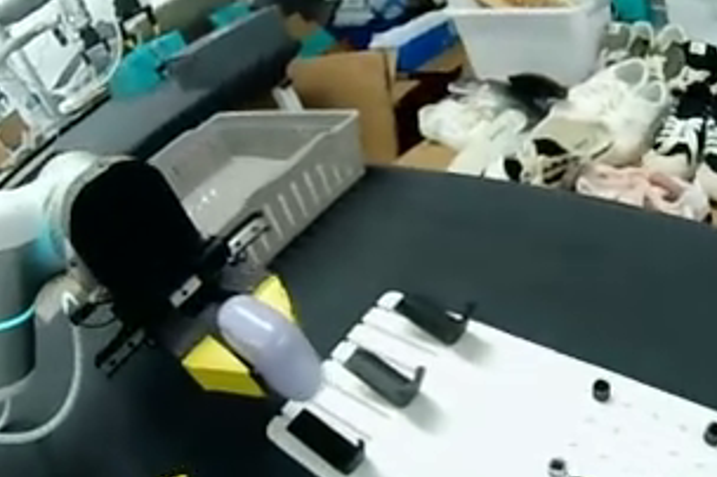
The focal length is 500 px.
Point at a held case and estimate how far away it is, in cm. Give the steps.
Position in the image: (265, 343)
Opposite edges: (226, 299), (318, 391)
Size in pixels = sqrt((318 - 226)^2 + (391 - 299)^2) = 130 px
True size: about 5.7 cm
Distance = focal length * true size / size in pixels = 500 * 5.7 / 130 = 21.9 cm
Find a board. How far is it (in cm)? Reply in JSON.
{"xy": [536, 442], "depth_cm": 28.9}
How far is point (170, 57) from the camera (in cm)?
131.6
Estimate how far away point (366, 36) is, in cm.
314.0
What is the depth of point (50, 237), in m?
0.32
